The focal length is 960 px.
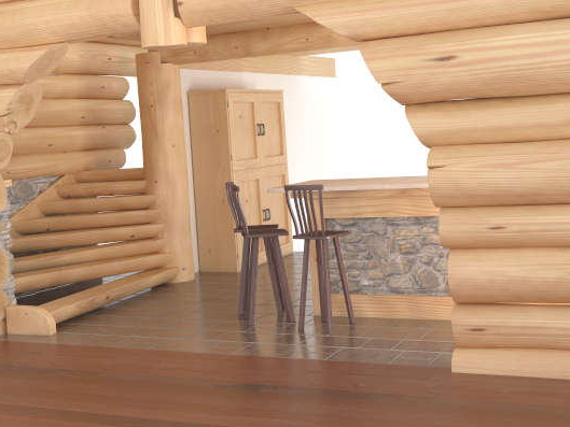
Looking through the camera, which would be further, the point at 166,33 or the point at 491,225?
the point at 166,33

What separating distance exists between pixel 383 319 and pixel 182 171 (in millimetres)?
3983

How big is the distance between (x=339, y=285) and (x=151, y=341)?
6.32 feet

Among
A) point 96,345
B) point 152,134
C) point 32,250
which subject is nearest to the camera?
point 96,345

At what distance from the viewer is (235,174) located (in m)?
12.5

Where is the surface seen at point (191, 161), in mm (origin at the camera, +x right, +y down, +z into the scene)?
(-1250, -689, 12678)

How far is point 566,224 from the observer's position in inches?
266

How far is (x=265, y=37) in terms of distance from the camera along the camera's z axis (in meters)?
11.2

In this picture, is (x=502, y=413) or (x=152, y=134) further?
(x=152, y=134)

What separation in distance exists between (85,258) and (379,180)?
3.66 meters

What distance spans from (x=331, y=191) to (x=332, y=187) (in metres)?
0.12

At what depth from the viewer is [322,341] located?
829 centimetres

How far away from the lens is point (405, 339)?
27.0 ft

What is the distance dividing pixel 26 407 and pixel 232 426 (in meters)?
1.61

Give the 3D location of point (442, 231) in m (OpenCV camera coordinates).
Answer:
(1.14, 0.13, 7.12)

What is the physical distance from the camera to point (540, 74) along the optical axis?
6.69m

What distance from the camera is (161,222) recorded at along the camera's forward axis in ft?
39.1

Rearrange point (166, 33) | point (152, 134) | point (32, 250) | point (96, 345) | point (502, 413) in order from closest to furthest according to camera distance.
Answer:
point (502, 413) → point (166, 33) → point (96, 345) → point (32, 250) → point (152, 134)

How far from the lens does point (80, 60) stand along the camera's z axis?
12.3m

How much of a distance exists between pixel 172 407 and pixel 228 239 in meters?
6.12

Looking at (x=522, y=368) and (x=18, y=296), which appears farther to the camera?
(x=18, y=296)

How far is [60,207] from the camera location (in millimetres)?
11751

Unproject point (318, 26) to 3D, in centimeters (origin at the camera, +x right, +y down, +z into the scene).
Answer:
(38, -214, 1087)
